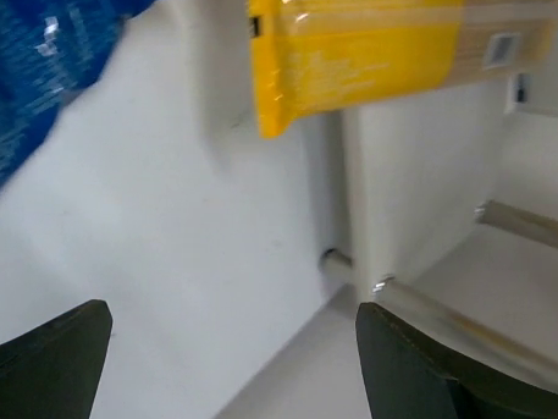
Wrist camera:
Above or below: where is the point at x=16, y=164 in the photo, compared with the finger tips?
above
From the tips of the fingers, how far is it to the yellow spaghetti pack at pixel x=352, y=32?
17.5 cm
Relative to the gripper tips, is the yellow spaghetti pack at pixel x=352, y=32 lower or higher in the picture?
higher
